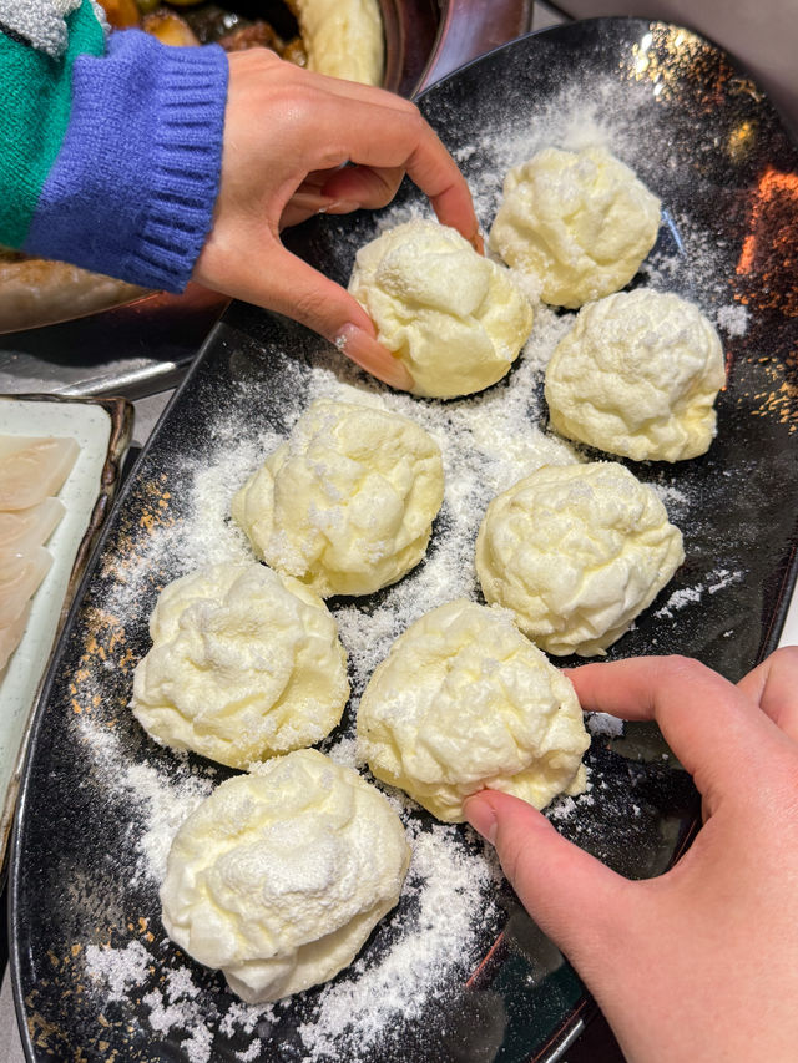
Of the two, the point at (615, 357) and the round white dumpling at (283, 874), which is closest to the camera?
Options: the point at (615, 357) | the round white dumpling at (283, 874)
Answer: the round white dumpling at (283, 874)
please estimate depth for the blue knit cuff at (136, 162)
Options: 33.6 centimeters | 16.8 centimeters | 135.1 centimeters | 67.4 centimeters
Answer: 33.6 centimeters
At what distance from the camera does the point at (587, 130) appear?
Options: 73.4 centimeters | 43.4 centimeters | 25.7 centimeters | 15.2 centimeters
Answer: 43.4 centimeters
